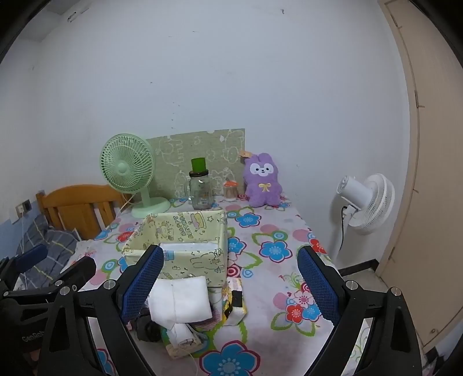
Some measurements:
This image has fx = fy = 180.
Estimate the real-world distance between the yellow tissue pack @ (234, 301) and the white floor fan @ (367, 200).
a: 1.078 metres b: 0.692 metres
b
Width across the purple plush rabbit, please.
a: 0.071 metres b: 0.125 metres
b
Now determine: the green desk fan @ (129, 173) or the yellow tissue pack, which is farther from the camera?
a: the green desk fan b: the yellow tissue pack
a
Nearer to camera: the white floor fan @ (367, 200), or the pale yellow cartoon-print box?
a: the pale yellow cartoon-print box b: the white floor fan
a
